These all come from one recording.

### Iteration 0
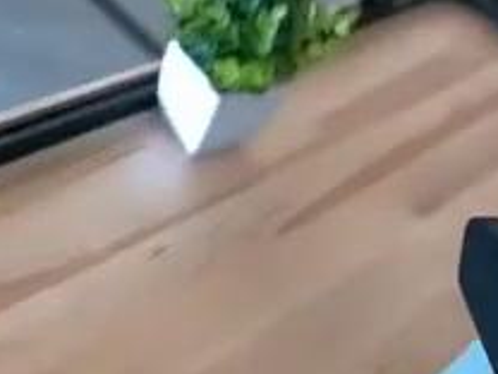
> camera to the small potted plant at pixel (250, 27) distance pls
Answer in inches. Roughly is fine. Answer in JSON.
{"estimate_in": 20}
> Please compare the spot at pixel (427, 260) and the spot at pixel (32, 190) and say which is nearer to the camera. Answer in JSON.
{"estimate": "spot at pixel (32, 190)"}
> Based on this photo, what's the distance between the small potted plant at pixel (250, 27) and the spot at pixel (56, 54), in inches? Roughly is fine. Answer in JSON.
{"estimate_in": 60}

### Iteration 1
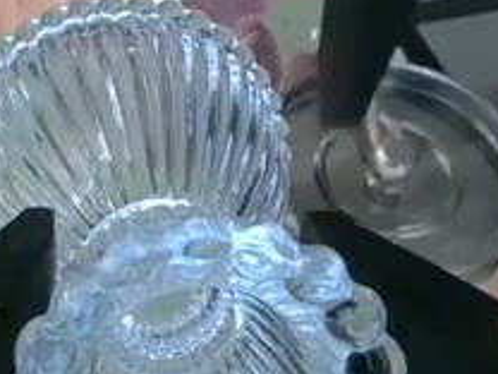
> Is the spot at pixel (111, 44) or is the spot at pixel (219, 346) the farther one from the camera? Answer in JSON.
{"estimate": "spot at pixel (111, 44)"}
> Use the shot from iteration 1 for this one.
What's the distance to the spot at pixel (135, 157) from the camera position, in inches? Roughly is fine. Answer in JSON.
{"estimate_in": 5}
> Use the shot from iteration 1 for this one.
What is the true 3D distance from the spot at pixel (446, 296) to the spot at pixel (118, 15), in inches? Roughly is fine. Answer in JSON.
{"estimate_in": 3}
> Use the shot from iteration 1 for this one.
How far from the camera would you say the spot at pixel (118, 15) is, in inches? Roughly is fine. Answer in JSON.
{"estimate_in": 6}
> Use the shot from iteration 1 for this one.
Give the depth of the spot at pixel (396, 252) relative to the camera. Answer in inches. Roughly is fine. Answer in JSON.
{"estimate_in": 4}
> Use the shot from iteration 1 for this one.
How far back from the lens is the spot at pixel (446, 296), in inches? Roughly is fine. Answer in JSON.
{"estimate_in": 3}
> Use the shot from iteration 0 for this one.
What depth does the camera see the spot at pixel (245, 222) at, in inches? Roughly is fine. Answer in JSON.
{"estimate_in": 22}
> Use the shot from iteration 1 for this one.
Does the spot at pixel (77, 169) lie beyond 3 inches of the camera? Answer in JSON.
{"estimate": true}
